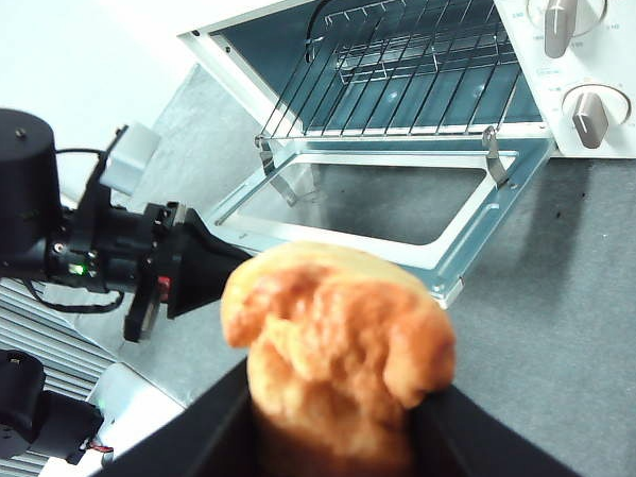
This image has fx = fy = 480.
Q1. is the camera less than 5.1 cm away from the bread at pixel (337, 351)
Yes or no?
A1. No

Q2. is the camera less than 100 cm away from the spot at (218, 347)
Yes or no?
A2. Yes

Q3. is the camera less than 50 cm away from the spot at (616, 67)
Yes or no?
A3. Yes

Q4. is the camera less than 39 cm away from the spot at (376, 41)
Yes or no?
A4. No

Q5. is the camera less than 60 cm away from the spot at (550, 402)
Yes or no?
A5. Yes

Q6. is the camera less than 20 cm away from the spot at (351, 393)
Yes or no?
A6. Yes

